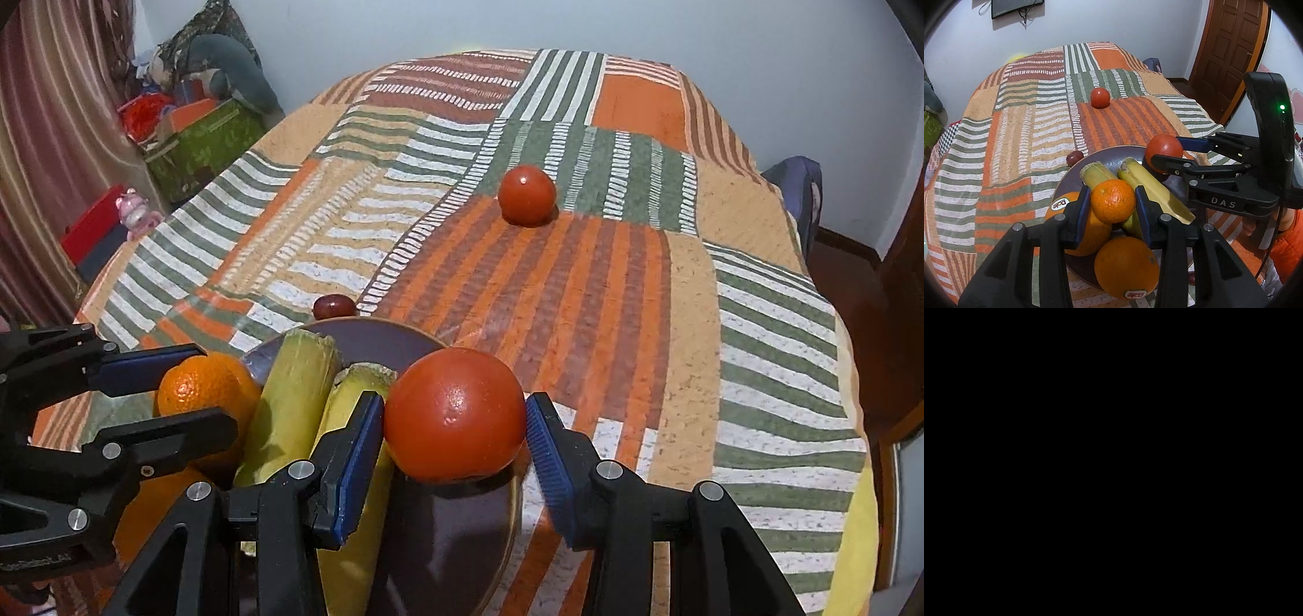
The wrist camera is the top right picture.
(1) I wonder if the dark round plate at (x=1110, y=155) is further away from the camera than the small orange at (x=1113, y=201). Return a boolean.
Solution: true
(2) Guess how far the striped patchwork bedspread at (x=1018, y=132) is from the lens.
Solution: around 9.2 inches
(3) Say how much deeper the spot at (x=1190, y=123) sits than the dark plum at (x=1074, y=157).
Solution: around 3.7 inches
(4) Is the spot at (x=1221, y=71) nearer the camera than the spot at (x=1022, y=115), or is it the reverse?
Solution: the spot at (x=1022, y=115)
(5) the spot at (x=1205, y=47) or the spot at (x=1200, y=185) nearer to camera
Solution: the spot at (x=1200, y=185)
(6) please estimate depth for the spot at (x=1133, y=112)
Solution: around 11.6 inches
